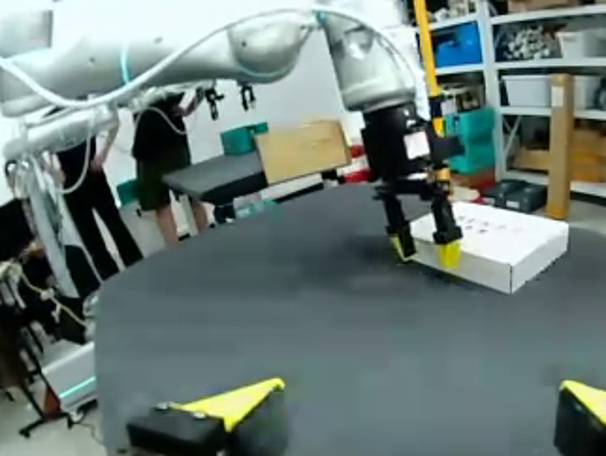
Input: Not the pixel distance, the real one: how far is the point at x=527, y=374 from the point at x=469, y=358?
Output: About 6.0 centimeters, straight-line.
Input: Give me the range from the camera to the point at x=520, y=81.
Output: Roughly 240.6 centimeters from the viewpoint.
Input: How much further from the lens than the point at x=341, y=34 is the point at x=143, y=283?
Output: Approximately 35.3 centimeters.
